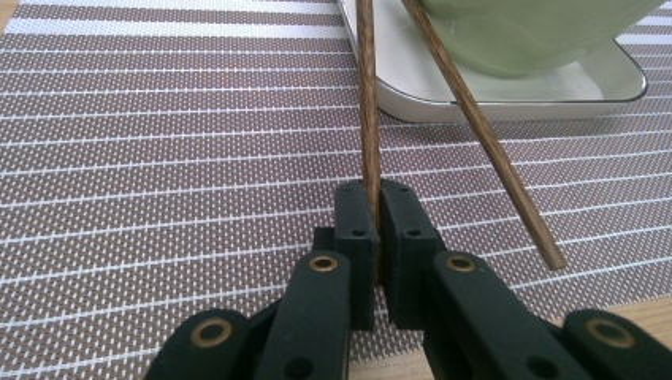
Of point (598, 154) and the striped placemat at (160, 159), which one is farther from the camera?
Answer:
Point (598, 154).
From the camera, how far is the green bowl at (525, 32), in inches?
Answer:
5.6in.
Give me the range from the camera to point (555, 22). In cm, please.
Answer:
13.4cm.
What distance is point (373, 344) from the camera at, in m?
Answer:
0.104m.
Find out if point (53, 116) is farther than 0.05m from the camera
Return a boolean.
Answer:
True
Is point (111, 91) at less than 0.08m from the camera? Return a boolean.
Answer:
False
